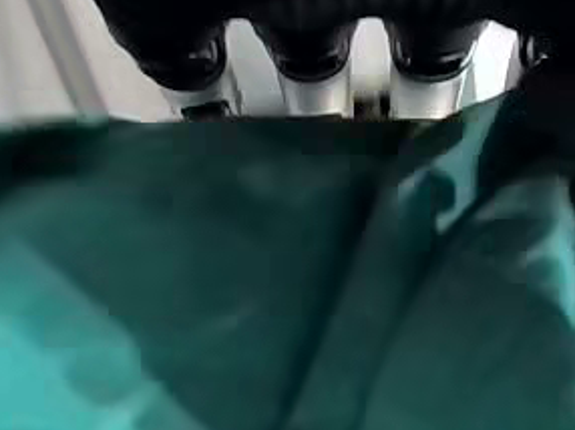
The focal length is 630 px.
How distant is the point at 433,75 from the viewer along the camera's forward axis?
5.26 inches

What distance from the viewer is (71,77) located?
0.914 feet

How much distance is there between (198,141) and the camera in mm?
136

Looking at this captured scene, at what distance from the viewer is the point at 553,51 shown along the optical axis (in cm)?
6.9

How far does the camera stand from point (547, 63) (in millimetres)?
71

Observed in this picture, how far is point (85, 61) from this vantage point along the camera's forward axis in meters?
0.275

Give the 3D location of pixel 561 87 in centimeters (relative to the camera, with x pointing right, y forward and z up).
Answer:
(3.0, 6.8, 1.4)

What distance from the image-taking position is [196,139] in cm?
13.7

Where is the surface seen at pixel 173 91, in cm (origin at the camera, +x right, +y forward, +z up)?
(-2.2, 14.0, 2.5)

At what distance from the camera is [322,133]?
137 mm

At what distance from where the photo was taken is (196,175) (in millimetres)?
132

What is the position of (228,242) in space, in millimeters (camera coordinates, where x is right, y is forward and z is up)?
(-11, 121, -5)
